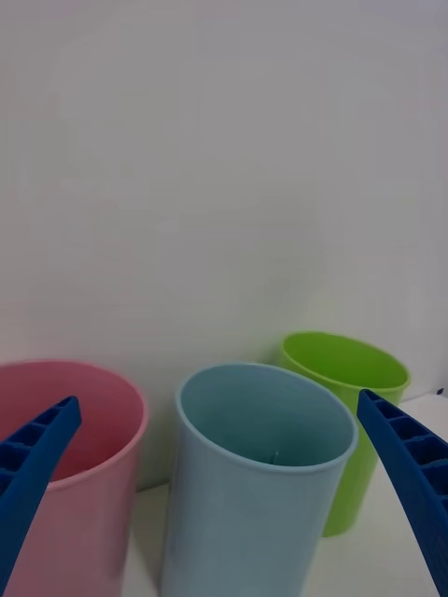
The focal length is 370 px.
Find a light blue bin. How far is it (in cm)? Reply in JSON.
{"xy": [252, 505], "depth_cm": 27.3}
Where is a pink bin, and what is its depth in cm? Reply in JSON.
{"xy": [84, 485], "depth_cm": 23.3}
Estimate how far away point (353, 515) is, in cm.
47.7
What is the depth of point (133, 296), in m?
0.39
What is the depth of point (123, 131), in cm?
33.5
